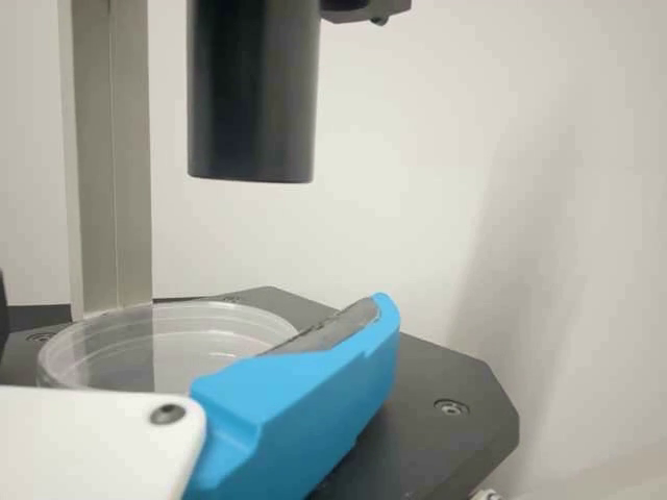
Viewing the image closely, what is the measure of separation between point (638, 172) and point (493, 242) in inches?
3.71

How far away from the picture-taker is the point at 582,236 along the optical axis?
0.281m

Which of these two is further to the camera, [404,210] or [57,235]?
[57,235]

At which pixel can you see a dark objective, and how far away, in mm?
(252, 88), 133 mm

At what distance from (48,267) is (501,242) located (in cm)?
65.2

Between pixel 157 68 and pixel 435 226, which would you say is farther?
pixel 157 68

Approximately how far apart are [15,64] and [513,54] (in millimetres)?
657

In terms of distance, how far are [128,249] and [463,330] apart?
0.238 meters

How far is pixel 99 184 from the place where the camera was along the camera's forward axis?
0.238 m

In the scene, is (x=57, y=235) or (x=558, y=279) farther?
(x=57, y=235)

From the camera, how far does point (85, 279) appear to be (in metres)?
0.240

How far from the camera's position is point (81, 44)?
0.717 ft

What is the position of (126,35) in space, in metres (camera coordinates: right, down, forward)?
(-0.104, -0.107, 0.229)

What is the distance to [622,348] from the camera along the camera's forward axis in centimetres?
27.1

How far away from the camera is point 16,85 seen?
634 mm

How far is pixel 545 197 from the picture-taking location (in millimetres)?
292

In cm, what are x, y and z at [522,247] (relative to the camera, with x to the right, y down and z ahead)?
(12.7, -0.1, 30.7)

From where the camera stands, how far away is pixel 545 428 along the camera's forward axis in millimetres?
305
